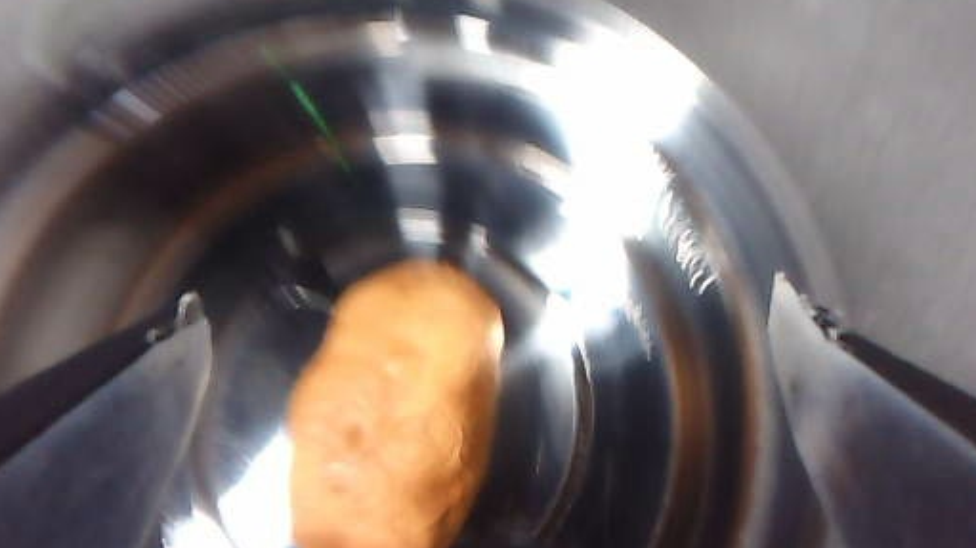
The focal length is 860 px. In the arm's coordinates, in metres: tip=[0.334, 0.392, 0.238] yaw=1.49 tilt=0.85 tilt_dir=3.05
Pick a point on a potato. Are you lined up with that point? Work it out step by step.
Potato: pixel (396, 424)
Where the gripper would land if lowered vertically: (482, 449)
Gap right in the picture ~ -0.024 m
Gap up in the picture ~ 0.004 m
Picture right, in the arm's axes = (cos(yaw), sin(yaw)) = (cos(1.49), sin(1.49)) = (0.081, 0.997)
Picture up, in the arm's axes = (-sin(yaw), cos(yaw)) = (-0.997, 0.081)
Move = gap right * picture right + gap up * picture up = -0.024 * (0.081, 0.997) + 0.004 * (-0.997, 0.081) = (-0.006, -0.024) m
New position = tip + move = (0.334, 0.392) + (-0.006, -0.024) = (0.328, 0.368) m
Length of the move = sqrt((-0.006)**2 + (-0.024)**2) = 0.025 m
Lined up (within 0.02 m)? 0.025 >= 0.02, so no
